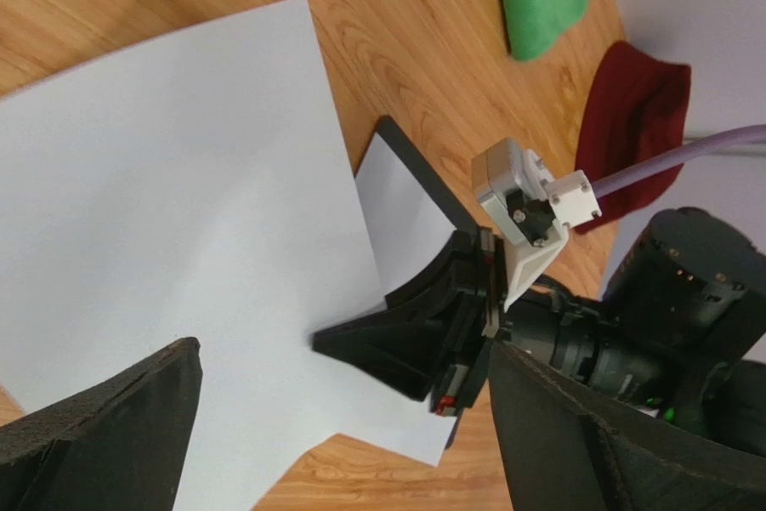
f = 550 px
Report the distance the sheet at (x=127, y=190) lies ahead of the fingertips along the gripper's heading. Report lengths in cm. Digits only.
13.0
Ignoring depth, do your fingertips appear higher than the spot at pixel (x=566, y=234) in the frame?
no
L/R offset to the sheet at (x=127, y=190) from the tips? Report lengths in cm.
11.0 left
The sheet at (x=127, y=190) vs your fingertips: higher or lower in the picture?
higher
